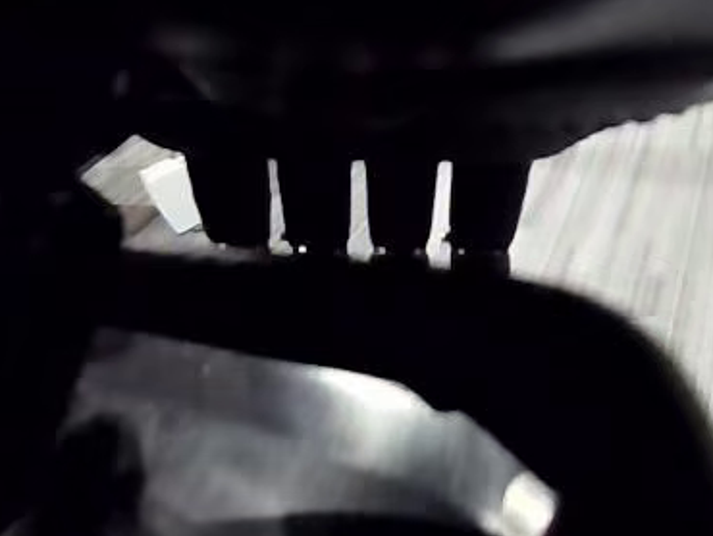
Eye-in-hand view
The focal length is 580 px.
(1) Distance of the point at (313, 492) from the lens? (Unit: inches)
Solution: The estimated depth of the point at (313, 492) from the camera is 3.0 inches.
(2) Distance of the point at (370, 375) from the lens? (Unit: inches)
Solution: The estimated depth of the point at (370, 375) from the camera is 3.6 inches.
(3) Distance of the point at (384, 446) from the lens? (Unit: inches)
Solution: The estimated depth of the point at (384, 446) from the camera is 3.2 inches.
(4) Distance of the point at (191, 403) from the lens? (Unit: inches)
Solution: The estimated depth of the point at (191, 403) from the camera is 3.4 inches.
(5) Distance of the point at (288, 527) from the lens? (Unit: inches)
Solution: The estimated depth of the point at (288, 527) from the camera is 2.9 inches.
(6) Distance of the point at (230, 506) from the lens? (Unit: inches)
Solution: The estimated depth of the point at (230, 506) from the camera is 2.9 inches.
